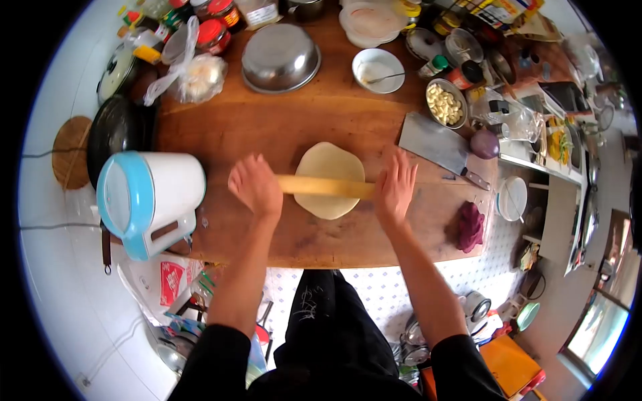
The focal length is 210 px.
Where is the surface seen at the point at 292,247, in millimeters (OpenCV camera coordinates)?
(-104, 109, 511)

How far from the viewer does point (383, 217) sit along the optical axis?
398mm

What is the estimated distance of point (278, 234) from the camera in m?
0.500

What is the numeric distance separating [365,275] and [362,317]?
0.722 m

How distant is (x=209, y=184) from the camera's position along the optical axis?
18.51 inches

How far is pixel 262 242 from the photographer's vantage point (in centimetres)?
34.3

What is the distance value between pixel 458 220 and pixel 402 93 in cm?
39.9

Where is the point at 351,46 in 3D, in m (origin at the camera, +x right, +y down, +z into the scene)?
(0.048, -0.422, 0.429)

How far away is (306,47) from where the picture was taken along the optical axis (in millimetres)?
362

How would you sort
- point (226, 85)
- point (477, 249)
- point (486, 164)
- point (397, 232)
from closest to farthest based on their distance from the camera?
point (397, 232)
point (226, 85)
point (486, 164)
point (477, 249)

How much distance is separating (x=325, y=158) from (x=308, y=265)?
278 mm

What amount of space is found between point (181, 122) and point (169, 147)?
3.24 inches

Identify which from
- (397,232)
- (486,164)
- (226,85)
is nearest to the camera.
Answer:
(397,232)

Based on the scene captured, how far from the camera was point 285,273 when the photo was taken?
1.258 meters

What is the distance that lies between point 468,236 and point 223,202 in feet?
2.248

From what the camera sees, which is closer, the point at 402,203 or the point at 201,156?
the point at 402,203

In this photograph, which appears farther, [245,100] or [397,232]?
[245,100]

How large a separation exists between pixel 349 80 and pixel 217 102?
34.8 centimetres

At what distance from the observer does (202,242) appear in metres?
0.491

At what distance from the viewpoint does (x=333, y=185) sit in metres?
0.429

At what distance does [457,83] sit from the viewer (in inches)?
16.18

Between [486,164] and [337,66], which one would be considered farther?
[486,164]

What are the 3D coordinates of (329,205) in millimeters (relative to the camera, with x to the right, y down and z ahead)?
(-8, 1, 487)
